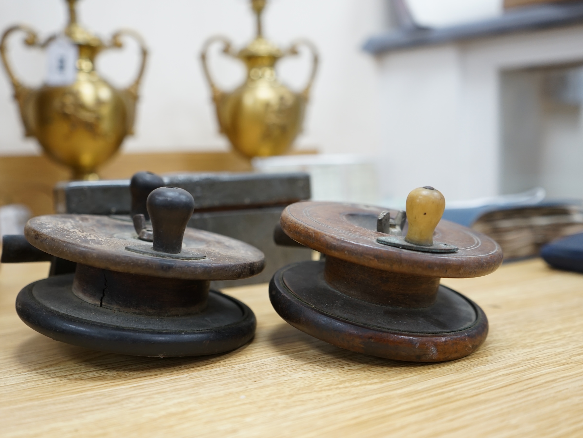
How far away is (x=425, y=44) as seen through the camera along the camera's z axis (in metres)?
1.60

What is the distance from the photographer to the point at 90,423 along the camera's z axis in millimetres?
362

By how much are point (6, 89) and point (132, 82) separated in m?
0.28

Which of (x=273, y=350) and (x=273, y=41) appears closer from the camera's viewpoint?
(x=273, y=350)

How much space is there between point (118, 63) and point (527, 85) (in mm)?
1079

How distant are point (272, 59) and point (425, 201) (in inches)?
34.1

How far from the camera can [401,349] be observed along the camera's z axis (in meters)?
0.46

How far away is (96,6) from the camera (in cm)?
130

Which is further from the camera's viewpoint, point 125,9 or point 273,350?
point 125,9

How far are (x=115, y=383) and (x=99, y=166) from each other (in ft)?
2.59

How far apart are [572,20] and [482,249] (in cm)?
107

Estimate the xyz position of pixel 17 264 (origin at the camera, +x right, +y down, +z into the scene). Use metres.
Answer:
(-0.51, 0.09, 0.99)

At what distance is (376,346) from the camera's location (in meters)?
0.46

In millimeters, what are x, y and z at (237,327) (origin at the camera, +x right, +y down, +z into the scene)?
(-48, 98, 490)

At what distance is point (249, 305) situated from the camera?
0.68 metres

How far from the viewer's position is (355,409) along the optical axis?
394 mm

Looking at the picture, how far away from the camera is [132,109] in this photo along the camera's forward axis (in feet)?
3.67

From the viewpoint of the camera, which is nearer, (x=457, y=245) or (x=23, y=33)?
(x=457, y=245)

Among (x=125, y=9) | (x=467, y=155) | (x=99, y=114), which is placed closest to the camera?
(x=99, y=114)

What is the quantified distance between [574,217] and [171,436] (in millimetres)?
964

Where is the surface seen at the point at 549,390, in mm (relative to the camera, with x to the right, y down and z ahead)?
(199, 132, 430)

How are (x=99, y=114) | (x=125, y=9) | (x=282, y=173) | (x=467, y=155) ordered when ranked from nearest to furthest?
(x=282, y=173) → (x=99, y=114) → (x=125, y=9) → (x=467, y=155)

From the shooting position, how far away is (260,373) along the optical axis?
0.46 metres
